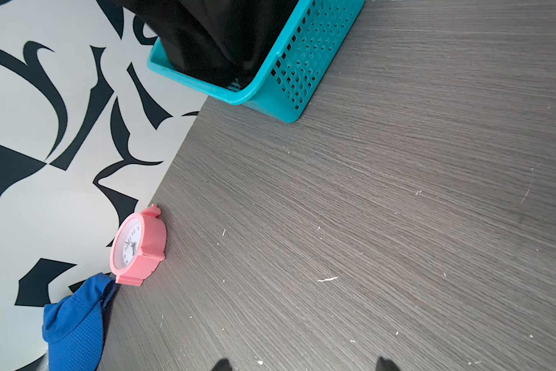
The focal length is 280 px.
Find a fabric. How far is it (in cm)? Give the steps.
Position in the image: (71, 317)
Edges: (43, 327), (102, 340)
Size in the image = sqrt((102 - 43)^2 + (340 - 327)^2) = 60 px
Real size ≈ 10.1 cm
Distance from the camera = focal length * real size / size in the image = 280 * 10.1 / 60 = 47.1 cm
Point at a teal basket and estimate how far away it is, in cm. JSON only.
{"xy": [277, 93], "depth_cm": 33.0}
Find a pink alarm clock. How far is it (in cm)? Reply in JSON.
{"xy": [140, 239], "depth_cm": 45.2}
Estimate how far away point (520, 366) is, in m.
0.195
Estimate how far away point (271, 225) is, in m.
0.363
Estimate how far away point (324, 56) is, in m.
0.369
